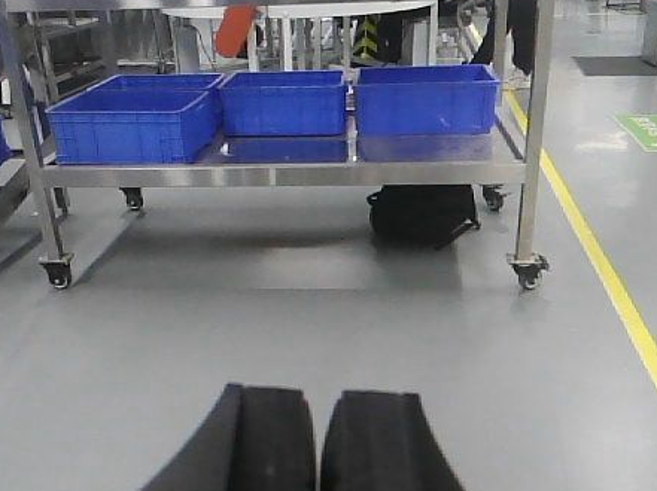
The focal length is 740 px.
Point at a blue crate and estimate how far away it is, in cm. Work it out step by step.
Pixel: (438, 98)
Edges: (357, 102), (497, 98)
Apparent size = √((497 - 357)² + (102 - 98)²) = 140 px
Actual size ≈ 43.8 cm
Distance = focal length × actual size / apparent size = 740 × 43.8 / 140 = 231.5 cm
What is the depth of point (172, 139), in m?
2.163
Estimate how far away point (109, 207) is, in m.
2.938
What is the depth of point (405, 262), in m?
2.377
